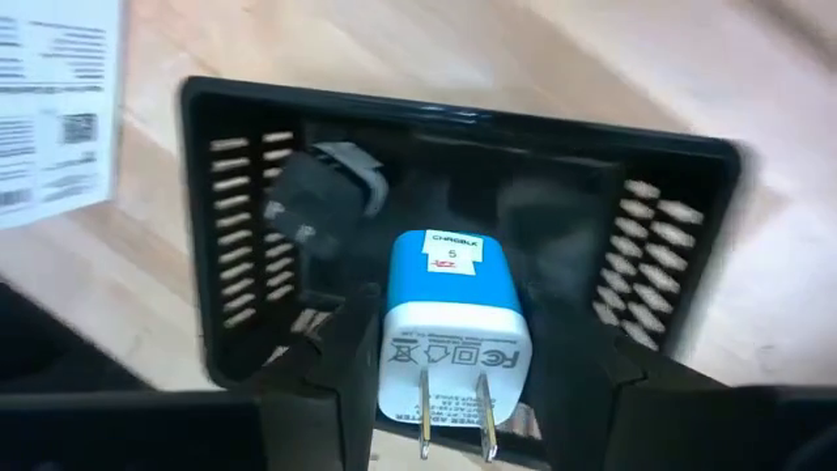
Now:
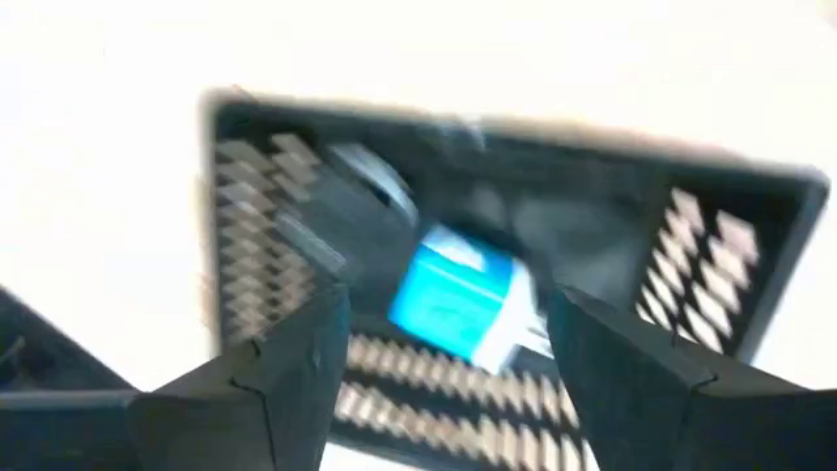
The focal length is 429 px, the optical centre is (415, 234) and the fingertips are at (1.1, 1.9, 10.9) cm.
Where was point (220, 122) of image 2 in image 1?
[196, 106]
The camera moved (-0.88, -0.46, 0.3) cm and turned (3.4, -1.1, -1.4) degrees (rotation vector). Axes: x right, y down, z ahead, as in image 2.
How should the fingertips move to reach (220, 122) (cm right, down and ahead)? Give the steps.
In image 1: (196, 106)
Lens distortion: small
With the camera's turn undone = (196, 106) rotated by (-3.4, 1.1, 1.4) degrees = (212, 129)
Shift in x = 212 - 220 = -8 px, too small to triangulate
Depth ≈ 16.6 cm
Right of the camera = (x - centre x) × depth / focal length = (220 - 415) × 16.6 / 429 = -7.5 cm
Down from the camera = (y - centre y) × depth / focal length = (122 - 234) × 16.6 / 429 = -4.3 cm
Offset = (right, down, depth) - fingertips = (-7.5, -4.3, 16.6) - (1.1, 1.9, 10.9) = (-8.6, -6.2, 5.7) cm
If I closed now, would that point be between the fingertips? no
